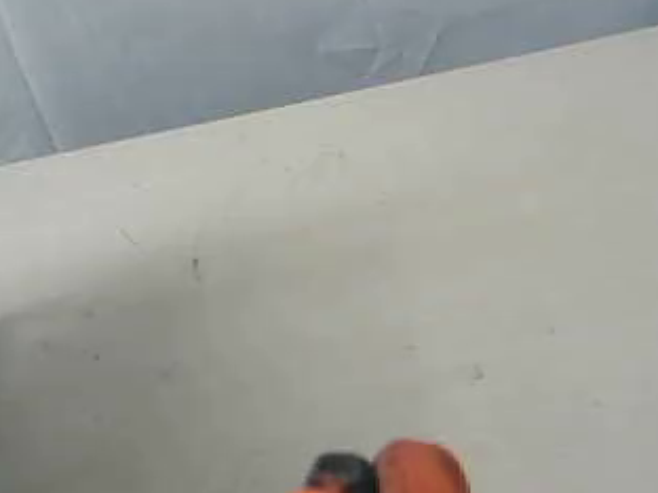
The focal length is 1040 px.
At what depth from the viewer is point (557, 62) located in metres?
0.629

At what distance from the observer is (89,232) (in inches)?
22.67

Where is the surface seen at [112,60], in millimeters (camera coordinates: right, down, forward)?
(-146, -127, 716)

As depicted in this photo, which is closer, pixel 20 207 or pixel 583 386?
pixel 583 386

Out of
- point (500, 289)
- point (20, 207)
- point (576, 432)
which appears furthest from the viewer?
point (20, 207)

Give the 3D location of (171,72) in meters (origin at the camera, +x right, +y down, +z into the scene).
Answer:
(-0.108, -0.120, 0.722)

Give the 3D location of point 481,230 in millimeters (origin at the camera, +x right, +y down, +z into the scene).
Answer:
(73, -8, 492)

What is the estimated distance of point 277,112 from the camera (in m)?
0.655

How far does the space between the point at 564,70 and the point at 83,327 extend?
1.043 feet

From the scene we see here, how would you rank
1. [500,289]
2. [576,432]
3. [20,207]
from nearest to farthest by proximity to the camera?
1. [576,432]
2. [500,289]
3. [20,207]

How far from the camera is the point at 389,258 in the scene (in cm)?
48.9

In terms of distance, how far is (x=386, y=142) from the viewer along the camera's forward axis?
1.934ft

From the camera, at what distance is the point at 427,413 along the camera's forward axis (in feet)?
1.292

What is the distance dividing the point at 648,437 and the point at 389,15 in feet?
1.365

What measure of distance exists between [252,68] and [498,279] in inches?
12.82

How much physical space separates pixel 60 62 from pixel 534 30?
0.324 metres

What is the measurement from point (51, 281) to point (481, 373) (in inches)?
9.66

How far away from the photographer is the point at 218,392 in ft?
1.421

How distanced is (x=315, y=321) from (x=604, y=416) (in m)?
0.141

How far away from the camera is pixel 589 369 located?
394mm

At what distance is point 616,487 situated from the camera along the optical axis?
13.48 inches

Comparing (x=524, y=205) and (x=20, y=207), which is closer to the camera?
(x=524, y=205)
